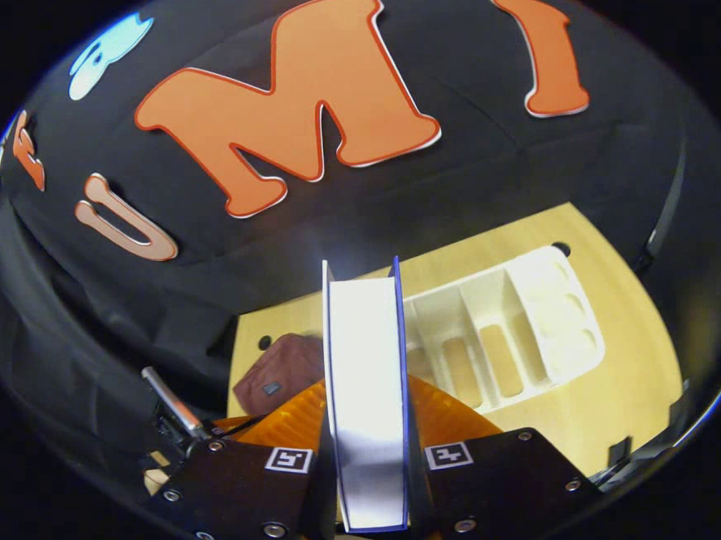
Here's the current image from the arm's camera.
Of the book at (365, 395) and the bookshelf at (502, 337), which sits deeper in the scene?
the bookshelf
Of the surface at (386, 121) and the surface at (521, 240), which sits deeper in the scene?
the surface at (521, 240)
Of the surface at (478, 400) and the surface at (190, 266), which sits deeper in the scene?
the surface at (190, 266)
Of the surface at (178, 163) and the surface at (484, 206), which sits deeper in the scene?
the surface at (484, 206)
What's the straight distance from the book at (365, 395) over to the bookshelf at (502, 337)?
around 47.1 cm
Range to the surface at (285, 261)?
around 55.7 cm
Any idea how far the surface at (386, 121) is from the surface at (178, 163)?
around 30.5 cm
